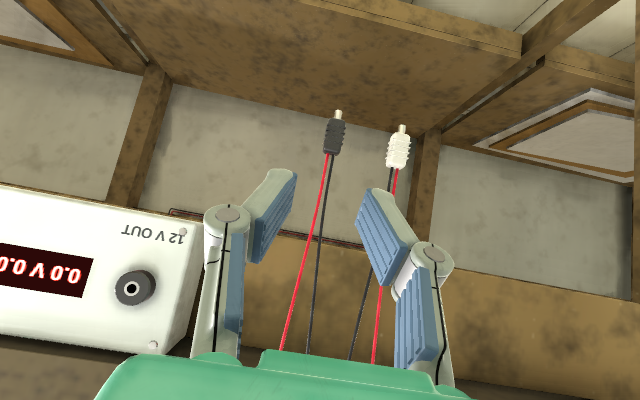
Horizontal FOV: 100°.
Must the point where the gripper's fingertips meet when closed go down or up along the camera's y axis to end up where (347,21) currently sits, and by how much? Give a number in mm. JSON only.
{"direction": "up", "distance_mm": 409}

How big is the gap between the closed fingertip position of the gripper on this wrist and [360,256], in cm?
12.9

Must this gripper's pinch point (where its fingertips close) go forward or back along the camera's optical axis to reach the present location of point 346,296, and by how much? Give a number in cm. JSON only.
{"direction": "forward", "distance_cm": 11.0}

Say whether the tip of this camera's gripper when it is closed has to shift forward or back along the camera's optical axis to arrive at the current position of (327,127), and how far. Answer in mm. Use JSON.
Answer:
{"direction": "forward", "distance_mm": 65}

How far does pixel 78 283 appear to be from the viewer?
0.584 feet

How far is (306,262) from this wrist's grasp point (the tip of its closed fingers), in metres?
0.122

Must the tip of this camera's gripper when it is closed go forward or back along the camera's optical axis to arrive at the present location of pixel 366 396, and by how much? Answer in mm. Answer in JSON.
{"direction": "back", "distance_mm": 87}

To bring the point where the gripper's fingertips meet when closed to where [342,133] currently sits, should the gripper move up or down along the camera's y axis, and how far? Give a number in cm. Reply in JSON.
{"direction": "up", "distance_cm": 5.2}

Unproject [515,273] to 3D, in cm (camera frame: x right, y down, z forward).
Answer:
(82.6, 31.1, 113.6)

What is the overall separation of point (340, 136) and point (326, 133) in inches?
0.40

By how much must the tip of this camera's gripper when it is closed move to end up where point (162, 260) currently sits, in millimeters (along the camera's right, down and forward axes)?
(-112, 37, 59)

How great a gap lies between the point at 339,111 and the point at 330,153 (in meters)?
0.032

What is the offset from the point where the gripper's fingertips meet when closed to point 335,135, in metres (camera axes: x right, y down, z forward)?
(0.008, -0.050, 0.064)

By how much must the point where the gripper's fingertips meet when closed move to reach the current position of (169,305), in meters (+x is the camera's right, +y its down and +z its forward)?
(-0.106, 0.067, 0.056)

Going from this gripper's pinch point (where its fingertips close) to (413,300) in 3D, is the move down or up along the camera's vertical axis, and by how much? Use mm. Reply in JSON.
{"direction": "down", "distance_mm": 26}

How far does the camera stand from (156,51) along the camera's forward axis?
0.863 metres

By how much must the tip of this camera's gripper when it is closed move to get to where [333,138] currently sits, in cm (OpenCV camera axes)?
(0.6, -4.8, 6.3)

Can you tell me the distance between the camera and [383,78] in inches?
30.88

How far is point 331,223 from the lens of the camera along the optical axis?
42.52 inches
